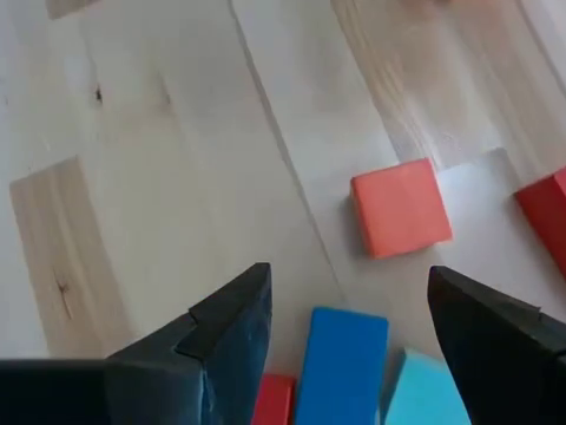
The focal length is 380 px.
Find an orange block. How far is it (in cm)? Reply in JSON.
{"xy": [403, 222], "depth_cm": 13.3}
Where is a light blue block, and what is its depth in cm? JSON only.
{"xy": [425, 401], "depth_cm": 13.7}
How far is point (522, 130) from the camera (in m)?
0.162
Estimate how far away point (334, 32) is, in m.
0.177
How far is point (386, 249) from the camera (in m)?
0.132
